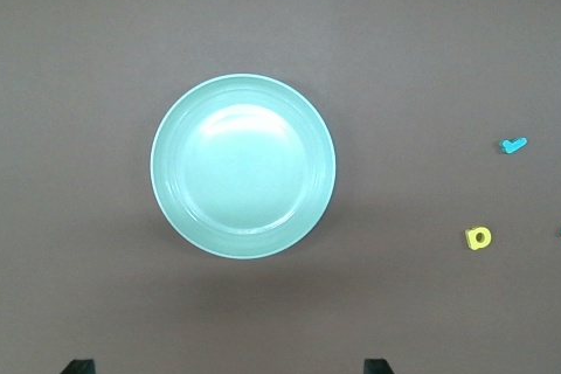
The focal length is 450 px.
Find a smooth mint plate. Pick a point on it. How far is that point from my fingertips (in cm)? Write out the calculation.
Where the fingertips would meet: at (231, 369), depth ≈ 16.4 cm
Smooth mint plate: at (244, 163), depth ≈ 50.1 cm
Forward = object depth - fingertip depth = 50.1 - 16.4 = 33.7 cm
Right of the fingertips ≈ -0.6 cm
Down from the fingertips ≈ -10.1 cm
Straight-line distance = √(forward² + right² + down²) = √(33.7² + (-0.6)² + (-10.1)²) = 35.2 cm
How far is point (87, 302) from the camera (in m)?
0.53
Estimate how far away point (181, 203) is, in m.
0.50
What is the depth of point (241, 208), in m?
0.51
